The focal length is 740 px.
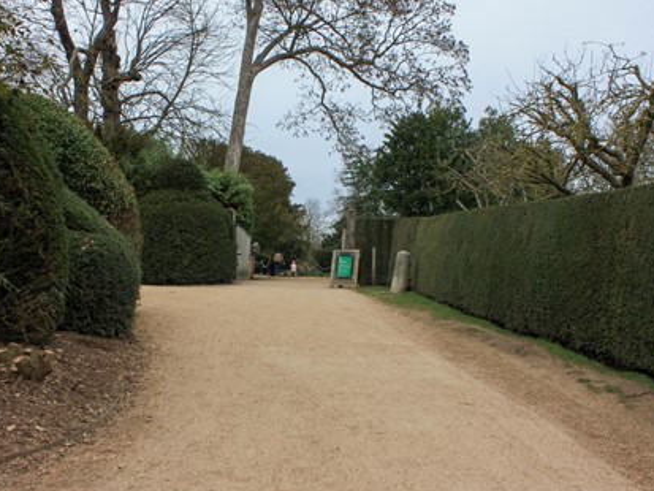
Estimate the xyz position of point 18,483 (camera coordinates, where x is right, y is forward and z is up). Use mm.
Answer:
(-1821, 4278, -1406)

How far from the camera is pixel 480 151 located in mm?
18941

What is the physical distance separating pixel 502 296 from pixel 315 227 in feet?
147

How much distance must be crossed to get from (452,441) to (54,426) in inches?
115

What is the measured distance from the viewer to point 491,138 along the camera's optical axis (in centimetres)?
1723

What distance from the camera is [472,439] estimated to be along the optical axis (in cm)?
563

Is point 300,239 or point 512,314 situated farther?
point 300,239

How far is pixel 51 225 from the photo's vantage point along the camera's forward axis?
6.96 metres

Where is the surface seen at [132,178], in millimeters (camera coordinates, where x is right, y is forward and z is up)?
(-5646, 21135, 1950)

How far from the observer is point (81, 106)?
14.9 meters

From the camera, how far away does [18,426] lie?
505cm

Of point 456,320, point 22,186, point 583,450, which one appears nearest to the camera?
point 583,450

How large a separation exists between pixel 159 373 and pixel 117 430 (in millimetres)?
2146

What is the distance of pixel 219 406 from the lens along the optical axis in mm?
6403

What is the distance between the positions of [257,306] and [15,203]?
24.5 feet

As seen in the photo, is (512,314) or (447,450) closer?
(447,450)

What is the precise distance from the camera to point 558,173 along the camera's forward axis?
14.5 m

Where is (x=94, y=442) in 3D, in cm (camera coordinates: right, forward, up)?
(-167, 523, -142)

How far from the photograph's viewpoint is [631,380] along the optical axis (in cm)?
775

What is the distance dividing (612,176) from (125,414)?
9.95 m

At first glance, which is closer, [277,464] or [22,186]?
[277,464]

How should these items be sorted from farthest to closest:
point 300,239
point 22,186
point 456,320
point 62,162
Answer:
point 300,239 > point 456,320 > point 62,162 > point 22,186

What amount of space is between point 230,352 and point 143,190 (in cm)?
1347
